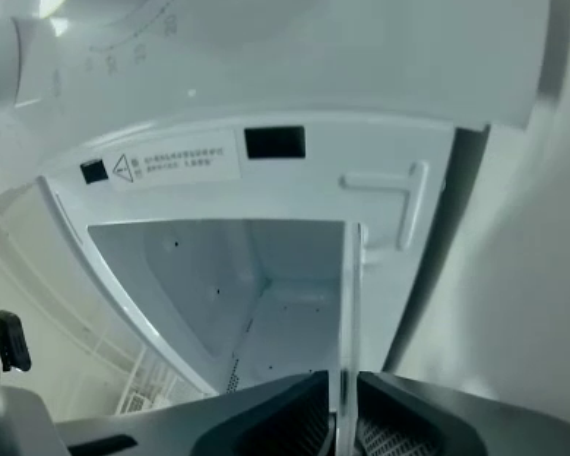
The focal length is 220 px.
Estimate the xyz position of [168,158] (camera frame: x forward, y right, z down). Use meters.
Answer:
(0.094, -0.050, -0.030)

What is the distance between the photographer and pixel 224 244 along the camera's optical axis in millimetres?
349

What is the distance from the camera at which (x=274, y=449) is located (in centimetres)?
5.6

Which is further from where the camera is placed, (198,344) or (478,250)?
(198,344)

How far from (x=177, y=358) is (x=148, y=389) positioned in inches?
107.28

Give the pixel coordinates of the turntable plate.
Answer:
[344,312]

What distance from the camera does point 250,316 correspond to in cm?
37.8

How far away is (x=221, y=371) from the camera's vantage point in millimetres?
271

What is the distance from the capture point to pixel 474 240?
7.8 centimetres

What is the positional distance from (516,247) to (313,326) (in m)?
0.36

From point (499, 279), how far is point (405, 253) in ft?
0.14

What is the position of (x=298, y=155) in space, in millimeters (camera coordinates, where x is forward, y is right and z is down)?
(83, 5, -27)

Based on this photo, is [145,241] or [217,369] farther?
[217,369]

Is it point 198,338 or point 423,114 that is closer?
point 423,114

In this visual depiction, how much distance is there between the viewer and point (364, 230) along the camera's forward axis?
0.298ft

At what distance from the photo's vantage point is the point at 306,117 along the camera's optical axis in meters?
0.07

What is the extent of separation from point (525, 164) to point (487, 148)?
0.076 feet

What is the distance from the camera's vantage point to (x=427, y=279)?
120 millimetres
